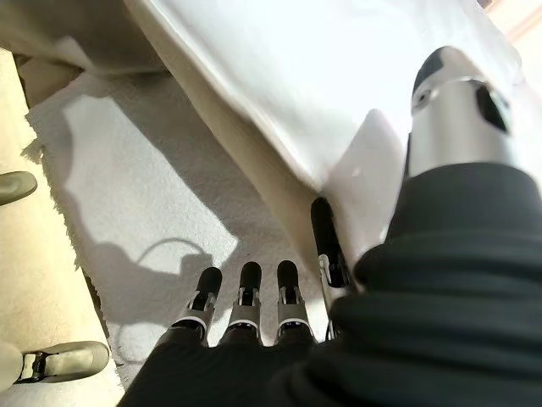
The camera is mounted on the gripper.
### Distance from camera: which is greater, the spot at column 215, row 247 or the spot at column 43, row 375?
The spot at column 43, row 375

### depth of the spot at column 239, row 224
375 mm

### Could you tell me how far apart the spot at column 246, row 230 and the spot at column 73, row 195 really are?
256 mm

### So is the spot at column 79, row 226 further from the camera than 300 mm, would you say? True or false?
True

